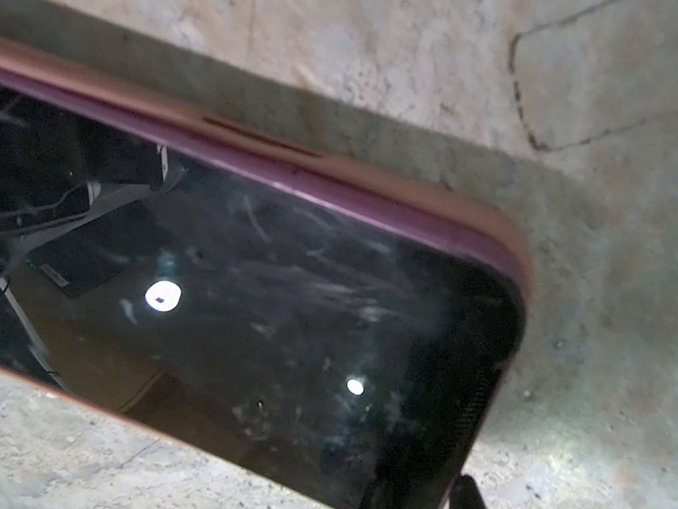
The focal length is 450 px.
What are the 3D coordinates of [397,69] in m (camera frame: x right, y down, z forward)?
(0.010, -0.029, 0.074)

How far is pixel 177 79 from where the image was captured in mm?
88

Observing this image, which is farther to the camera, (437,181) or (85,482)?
(85,482)

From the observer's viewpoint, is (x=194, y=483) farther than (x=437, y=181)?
Yes

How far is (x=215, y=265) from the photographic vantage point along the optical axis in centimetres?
8.4

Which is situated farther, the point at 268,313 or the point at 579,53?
the point at 268,313

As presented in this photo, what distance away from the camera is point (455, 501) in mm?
80

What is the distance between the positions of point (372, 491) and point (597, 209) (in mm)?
65

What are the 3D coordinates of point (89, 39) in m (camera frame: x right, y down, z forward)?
(-0.044, -0.037, 0.090)

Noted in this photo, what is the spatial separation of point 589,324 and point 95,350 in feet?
0.336

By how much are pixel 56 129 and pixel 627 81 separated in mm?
93

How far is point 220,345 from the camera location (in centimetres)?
9.3

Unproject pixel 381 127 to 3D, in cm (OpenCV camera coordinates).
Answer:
(0.8, -2.1, 7.9)

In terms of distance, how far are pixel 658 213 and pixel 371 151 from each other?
2.01 inches

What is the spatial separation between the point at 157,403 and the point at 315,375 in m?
0.041

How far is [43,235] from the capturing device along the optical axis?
96 millimetres

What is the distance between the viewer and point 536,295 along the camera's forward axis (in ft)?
0.272

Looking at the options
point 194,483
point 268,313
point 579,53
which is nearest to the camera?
point 579,53

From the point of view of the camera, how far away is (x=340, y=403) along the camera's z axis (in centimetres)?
8.8

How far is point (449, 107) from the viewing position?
0.241ft

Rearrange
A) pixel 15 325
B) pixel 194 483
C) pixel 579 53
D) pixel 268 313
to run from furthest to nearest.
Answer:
pixel 194 483
pixel 15 325
pixel 268 313
pixel 579 53

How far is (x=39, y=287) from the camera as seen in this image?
0.103 meters

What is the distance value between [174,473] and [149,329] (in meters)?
0.066
